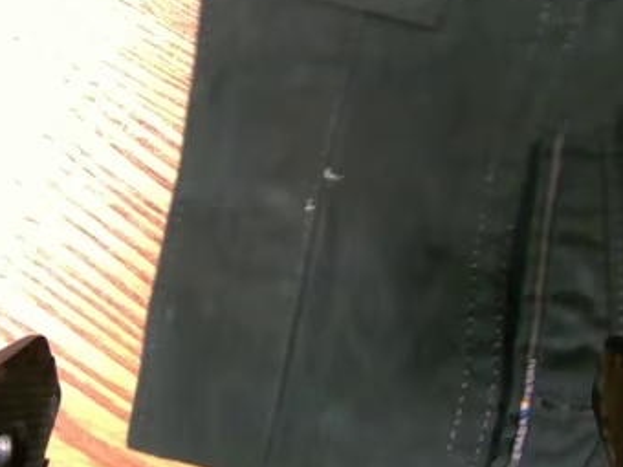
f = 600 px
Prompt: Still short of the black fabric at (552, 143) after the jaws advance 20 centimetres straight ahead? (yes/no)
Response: no

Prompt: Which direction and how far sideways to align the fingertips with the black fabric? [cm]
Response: right: 6.7 centimetres

